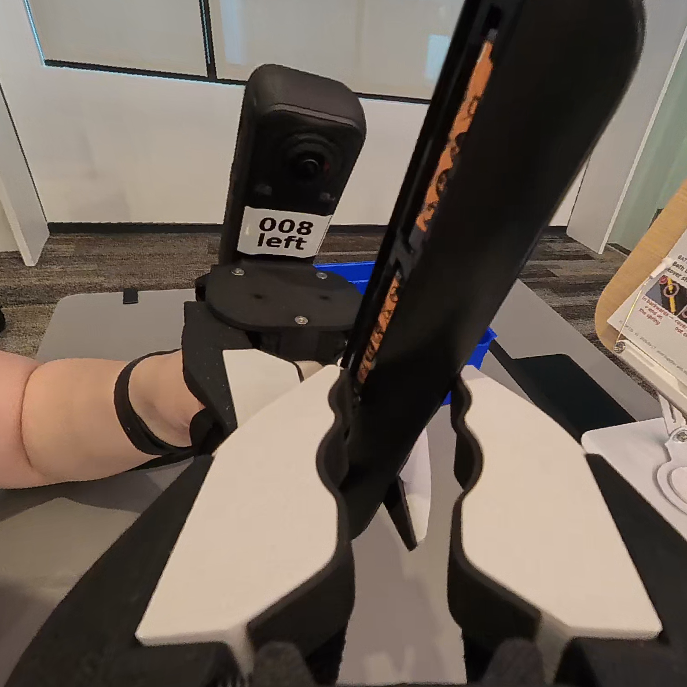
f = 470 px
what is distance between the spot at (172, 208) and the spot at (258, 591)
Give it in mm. 3028 mm
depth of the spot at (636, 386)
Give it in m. 0.606 m
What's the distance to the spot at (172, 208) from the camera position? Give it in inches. 112.6 in
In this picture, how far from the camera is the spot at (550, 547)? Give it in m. 0.067 m
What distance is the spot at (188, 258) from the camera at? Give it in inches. 104.0 in
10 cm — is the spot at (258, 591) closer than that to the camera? Yep
